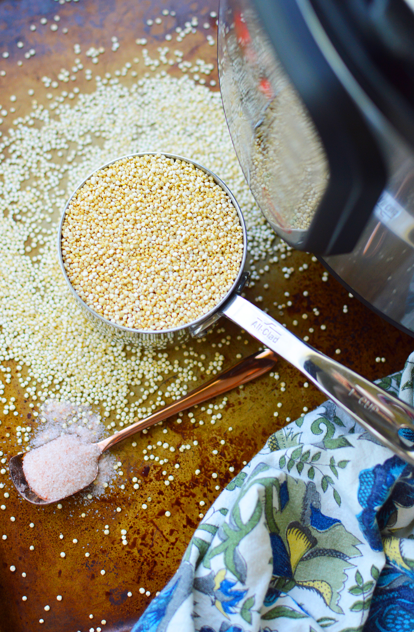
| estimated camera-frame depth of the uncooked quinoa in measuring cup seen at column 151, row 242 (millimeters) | 277 |
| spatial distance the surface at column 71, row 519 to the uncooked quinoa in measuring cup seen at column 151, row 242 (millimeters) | 137 |
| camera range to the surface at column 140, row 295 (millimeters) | 276 |
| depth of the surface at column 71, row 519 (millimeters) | 290 |
